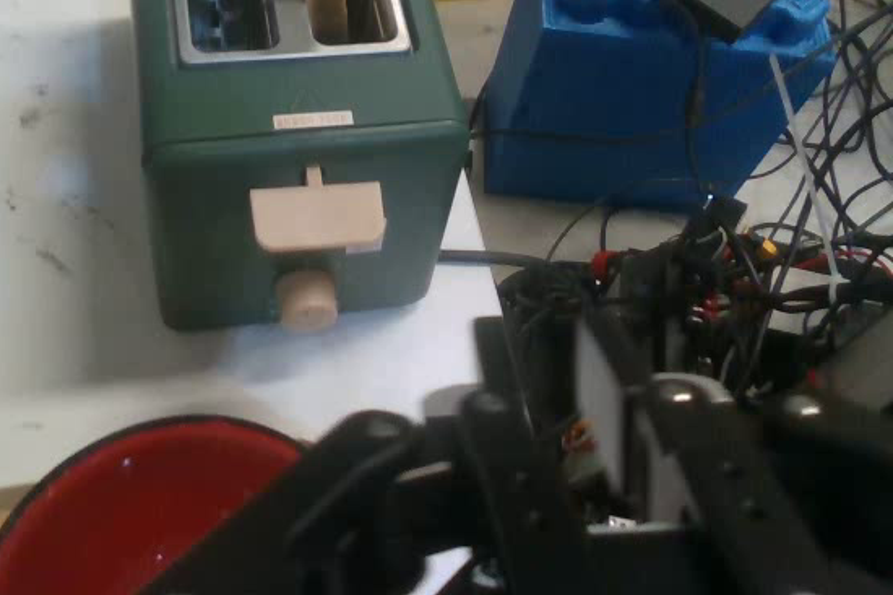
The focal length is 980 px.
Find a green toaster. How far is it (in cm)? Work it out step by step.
Pixel: (302, 158)
Endpoints: (138, 78), (446, 55)
Apparent span = √((446 − 138)² + (78 − 55)²) = 309 px
Physical span ≈ 12.2 cm
Depth = focal length × physical span ÷ apparent span = 980 × 12.2 ÷ 309 = 38.7 cm
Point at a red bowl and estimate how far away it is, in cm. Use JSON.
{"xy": [125, 506], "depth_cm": 40.6}
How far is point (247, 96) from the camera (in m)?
0.38
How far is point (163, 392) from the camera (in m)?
0.47
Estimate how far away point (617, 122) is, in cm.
109.3
